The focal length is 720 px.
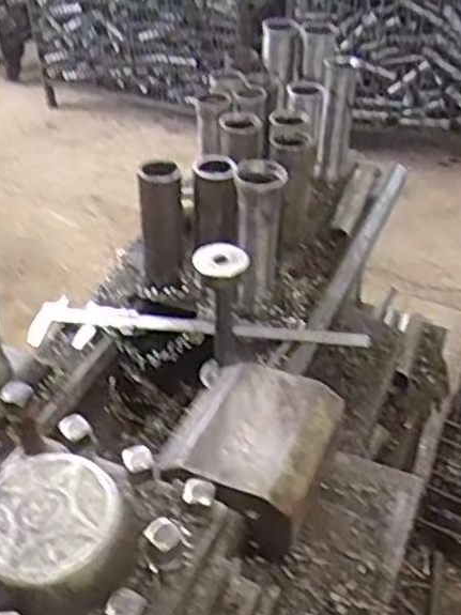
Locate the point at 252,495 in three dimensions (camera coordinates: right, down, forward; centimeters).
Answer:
(1.7, 14.4, 54.8)

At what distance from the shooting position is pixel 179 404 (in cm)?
91.1

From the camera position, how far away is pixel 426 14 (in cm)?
223.1

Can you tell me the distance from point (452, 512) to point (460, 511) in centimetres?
1.5

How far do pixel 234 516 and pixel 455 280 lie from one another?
1.840m

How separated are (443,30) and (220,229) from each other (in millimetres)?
1721

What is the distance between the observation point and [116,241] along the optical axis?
238.8 cm

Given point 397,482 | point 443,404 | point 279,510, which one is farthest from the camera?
point 443,404

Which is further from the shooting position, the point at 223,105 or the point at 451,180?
the point at 451,180

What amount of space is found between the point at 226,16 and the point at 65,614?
7.888ft

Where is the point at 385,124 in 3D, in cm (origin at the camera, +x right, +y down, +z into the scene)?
(56.5, -66.7, 263.9)

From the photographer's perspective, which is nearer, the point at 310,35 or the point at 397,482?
the point at 397,482

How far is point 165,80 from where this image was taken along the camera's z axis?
2731 millimetres

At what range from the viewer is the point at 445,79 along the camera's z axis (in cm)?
236.9

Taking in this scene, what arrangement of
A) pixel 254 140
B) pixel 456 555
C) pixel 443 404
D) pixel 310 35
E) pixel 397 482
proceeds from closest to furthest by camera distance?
1. pixel 397 482
2. pixel 254 140
3. pixel 310 35
4. pixel 443 404
5. pixel 456 555

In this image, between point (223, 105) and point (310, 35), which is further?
point (310, 35)

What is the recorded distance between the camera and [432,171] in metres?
2.753

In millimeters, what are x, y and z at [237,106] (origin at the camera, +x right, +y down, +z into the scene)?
(10, -272, 973)

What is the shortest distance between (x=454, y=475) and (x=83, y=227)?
152.2cm

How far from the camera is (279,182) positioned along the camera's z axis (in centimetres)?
79.6

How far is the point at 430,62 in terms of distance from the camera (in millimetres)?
2348

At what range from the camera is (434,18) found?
2221 millimetres
